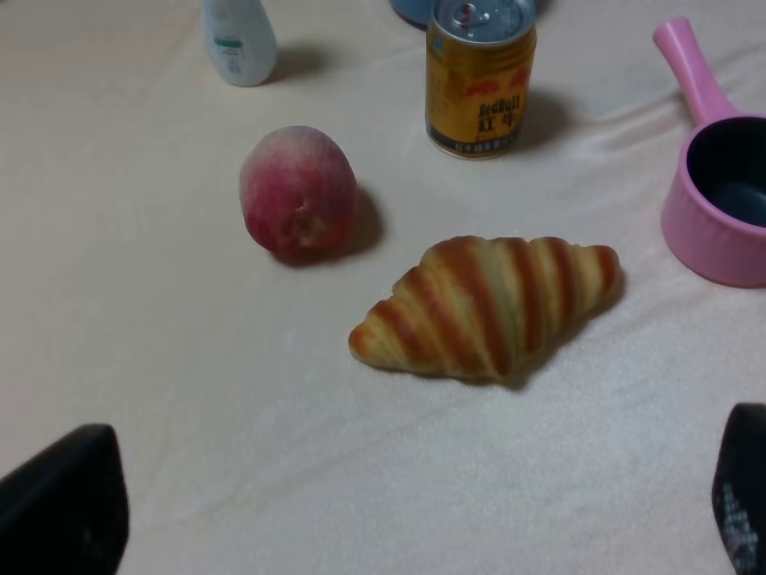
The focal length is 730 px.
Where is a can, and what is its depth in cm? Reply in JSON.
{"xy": [480, 41], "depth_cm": 40.4}
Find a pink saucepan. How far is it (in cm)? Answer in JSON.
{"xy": [713, 212], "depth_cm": 38.1}
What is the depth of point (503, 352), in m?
0.366
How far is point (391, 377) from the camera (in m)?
0.394
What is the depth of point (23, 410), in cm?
39.4
